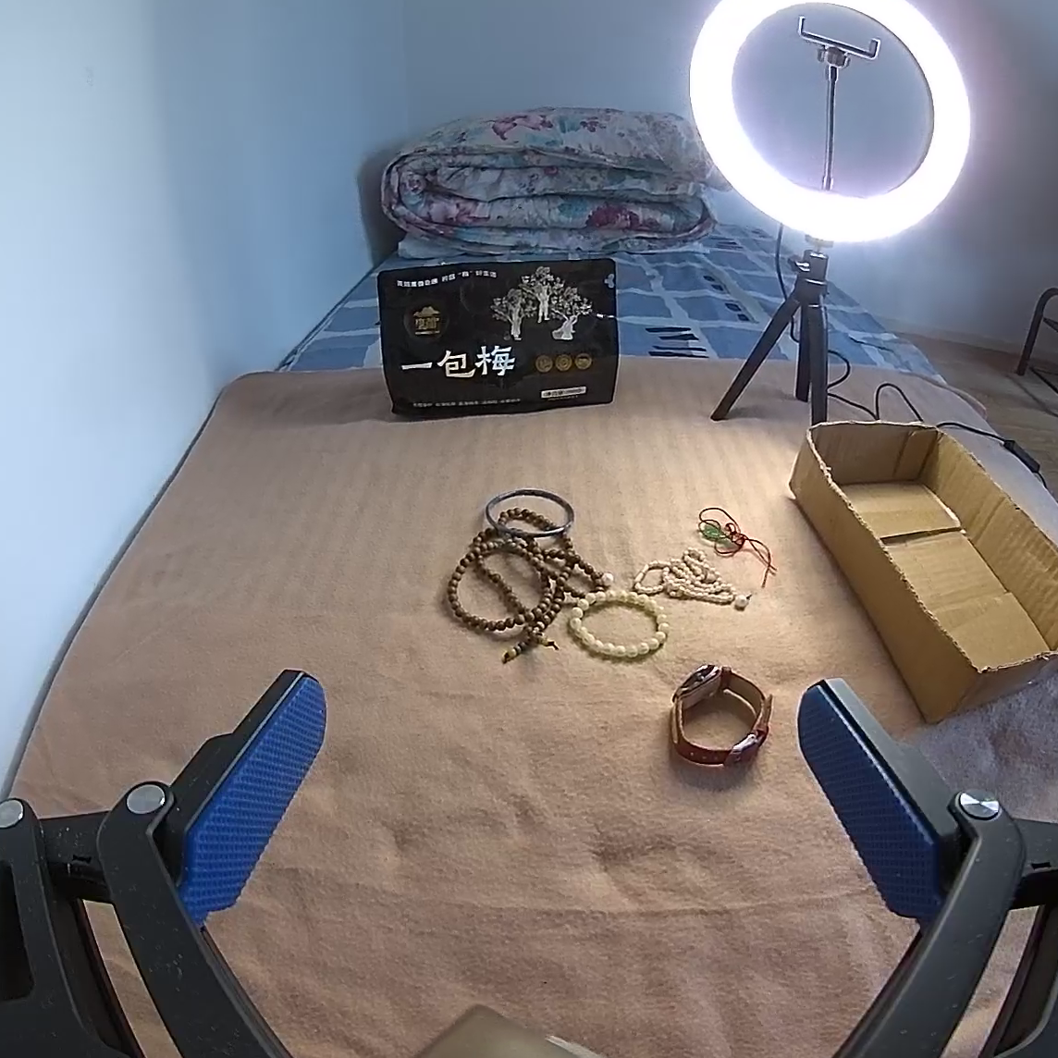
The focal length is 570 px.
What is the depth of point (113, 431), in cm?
41.0
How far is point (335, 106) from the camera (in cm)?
81.4
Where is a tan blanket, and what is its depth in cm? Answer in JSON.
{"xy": [461, 858], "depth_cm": 25.1}
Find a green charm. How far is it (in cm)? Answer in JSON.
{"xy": [726, 530], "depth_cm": 43.9}
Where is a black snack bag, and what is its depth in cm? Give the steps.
Position in the image: (498, 340)
Endpoints: (380, 345), (618, 328)
Apparent size = sqrt((618 - 380)^2 + (345 - 328)^2) = 239 px
Actual size ≈ 23.8 cm
Distance = focal length * actual size / apparent size = 570 * 23.8 / 239 = 56.8 cm
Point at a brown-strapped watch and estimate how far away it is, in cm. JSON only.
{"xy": [721, 716], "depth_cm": 31.3}
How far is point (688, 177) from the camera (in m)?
1.021
